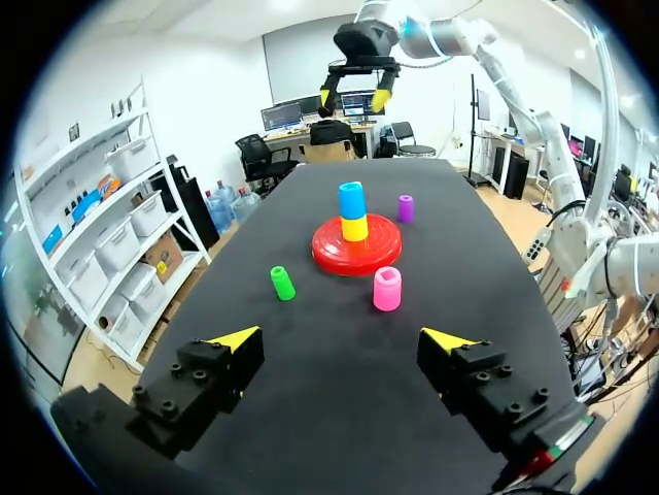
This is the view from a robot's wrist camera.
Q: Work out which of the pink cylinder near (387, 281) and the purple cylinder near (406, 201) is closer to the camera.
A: The pink cylinder is closer to the camera.
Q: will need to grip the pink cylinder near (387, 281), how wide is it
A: It measures about 36 millimetres.
